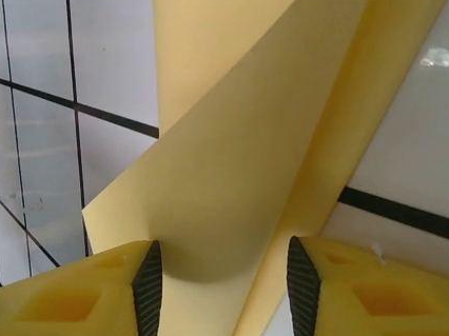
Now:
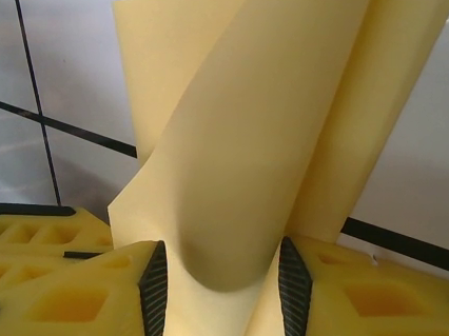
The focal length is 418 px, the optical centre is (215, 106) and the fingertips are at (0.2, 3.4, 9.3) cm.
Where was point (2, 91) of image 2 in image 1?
[42, 80]
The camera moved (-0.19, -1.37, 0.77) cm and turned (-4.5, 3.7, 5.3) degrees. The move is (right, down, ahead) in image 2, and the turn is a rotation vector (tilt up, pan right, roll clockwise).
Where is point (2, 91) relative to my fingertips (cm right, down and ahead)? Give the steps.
Match in image 1: (42, 80)
Lens distortion: small
Corrected for the turn = (42, 80) rotated by (4.5, -3.7, -5.3) degrees = (5, 64)
Parallax in y = 64 - 91 = -27 px
Pixels from centre = 64 - 106 = -42 px
Depth = (focal length × move down - pixels from centre × move ahead) / parallax = (418 × (-1.37) - (-42) × 0.77) / (-27) = (-572.66 - (-32.34)) / (-27) = -540.32 / (-27) = 20.0 cm
Right of the camera = (x - centre x) × depth / focal length = (2 - 215) × 20.0 / 418 = -10.2 cm
Down from the camera = (y - centre y) × depth / focal length = (91 - 106) × 20.0 / 418 = -0.7 cm
Offset = (right, down, depth) - fingertips = (-10.2, -0.7, 20.0) - (0.2, 3.4, 9.3) = (-10.4, -4.1, 10.7) cm
Between the fingers? no
